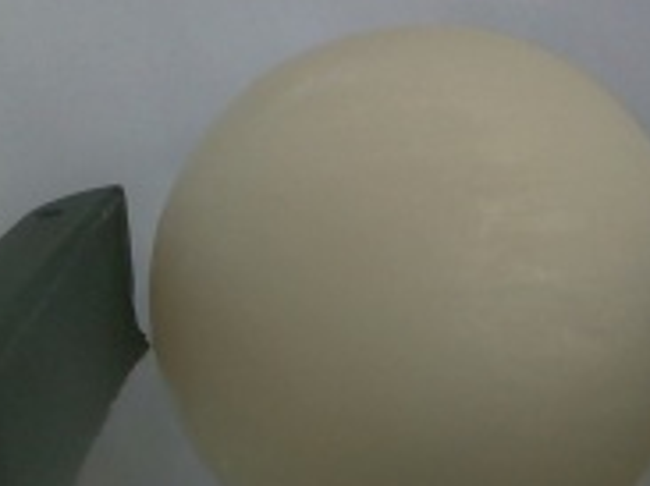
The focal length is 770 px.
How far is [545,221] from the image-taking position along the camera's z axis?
0.086 meters

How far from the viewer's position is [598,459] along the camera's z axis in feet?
0.285

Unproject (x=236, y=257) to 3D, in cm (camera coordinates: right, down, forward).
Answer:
(-1.0, 0.1, 9.0)

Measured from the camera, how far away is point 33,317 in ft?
0.235

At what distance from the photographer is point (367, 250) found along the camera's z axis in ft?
0.285

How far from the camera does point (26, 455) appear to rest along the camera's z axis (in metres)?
0.071

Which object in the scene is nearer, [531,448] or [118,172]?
[531,448]

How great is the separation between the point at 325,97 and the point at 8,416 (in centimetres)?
4.7

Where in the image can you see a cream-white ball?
(420, 296)

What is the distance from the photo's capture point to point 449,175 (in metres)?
0.087

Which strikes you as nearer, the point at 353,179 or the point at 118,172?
the point at 353,179

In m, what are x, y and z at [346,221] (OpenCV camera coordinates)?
(0.002, -0.003, 0.087)

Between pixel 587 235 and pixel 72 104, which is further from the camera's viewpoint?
pixel 72 104

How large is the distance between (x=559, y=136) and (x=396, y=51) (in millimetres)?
21

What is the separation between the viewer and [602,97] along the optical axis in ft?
0.294

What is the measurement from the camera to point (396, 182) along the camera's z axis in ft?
0.286

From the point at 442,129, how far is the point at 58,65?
7.2cm

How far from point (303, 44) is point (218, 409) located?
0.062 metres
